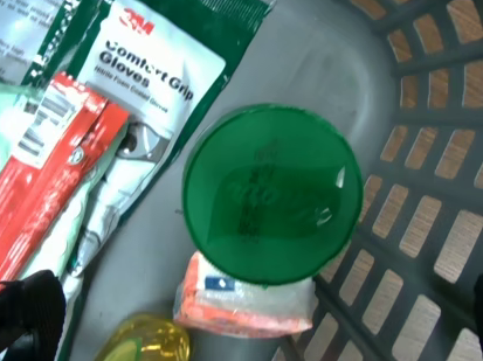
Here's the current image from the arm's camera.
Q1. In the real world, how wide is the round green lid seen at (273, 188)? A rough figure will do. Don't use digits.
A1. sixty-two millimetres

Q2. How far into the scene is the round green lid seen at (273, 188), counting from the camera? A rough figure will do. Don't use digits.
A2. one hundred thirty millimetres

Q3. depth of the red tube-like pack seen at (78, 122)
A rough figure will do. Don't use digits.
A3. one hundred sixty-two millimetres

